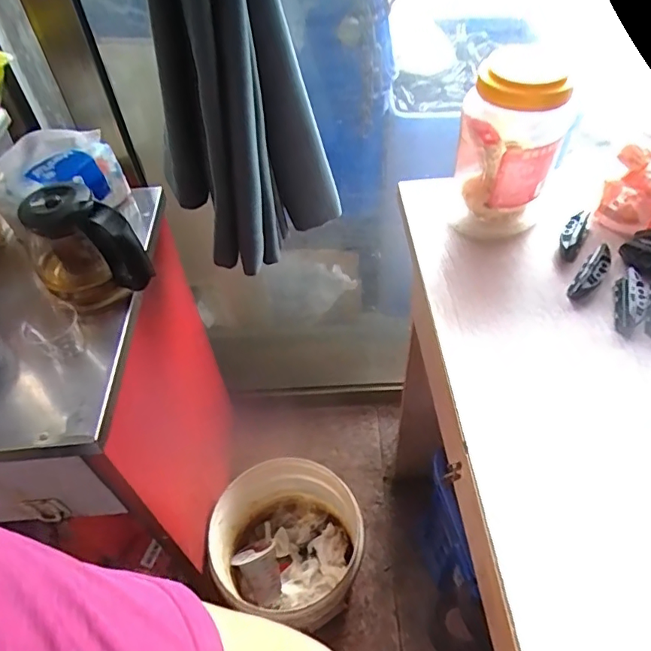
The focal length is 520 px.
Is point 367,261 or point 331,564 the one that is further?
point 367,261

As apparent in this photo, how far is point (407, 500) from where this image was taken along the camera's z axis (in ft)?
3.732

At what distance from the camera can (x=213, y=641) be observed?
10.41 inches

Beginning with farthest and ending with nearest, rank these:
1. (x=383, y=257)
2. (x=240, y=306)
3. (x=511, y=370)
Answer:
(x=240, y=306)
(x=383, y=257)
(x=511, y=370)

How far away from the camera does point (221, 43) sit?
0.483 metres

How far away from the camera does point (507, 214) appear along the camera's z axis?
56.1 cm

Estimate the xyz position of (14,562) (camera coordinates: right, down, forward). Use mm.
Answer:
(-125, 96, 209)

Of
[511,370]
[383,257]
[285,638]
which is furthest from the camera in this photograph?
[383,257]

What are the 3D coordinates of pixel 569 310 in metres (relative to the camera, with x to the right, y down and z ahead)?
(0.237, -0.014, 0.503)

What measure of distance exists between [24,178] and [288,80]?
0.380m

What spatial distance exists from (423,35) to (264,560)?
4.064 feet

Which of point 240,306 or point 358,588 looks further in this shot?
point 240,306

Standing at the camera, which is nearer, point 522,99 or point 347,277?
point 522,99

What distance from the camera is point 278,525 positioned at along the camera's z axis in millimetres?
1073

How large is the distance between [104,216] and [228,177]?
0.466 feet

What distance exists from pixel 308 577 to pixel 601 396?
0.766 metres

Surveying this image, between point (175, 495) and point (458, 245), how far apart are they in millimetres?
556

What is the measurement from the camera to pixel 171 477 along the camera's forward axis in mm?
784

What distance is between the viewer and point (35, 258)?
640 mm

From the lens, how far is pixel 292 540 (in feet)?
3.473

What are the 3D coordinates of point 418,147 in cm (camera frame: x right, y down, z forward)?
(20.1, -38.5, 112.5)

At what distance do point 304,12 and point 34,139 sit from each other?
413mm

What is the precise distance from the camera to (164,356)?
776 mm
